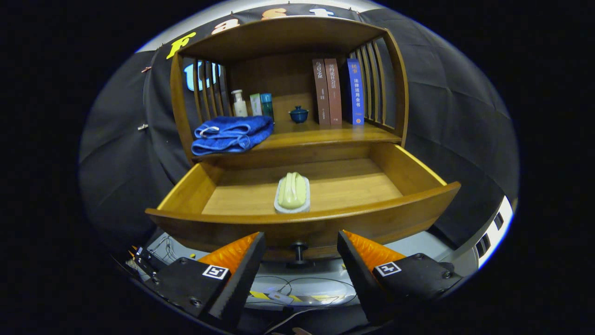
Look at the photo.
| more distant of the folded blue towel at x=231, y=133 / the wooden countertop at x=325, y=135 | The wooden countertop. |
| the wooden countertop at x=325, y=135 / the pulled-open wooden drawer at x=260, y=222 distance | 29.5 centimetres. |
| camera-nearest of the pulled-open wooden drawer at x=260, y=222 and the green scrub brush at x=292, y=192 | The pulled-open wooden drawer. |
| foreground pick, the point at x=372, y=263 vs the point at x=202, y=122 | The point at x=372, y=263. |
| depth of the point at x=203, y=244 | 16.0 centimetres. |
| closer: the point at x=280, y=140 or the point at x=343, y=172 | The point at x=280, y=140. |
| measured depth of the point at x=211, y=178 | 38.0 centimetres. |
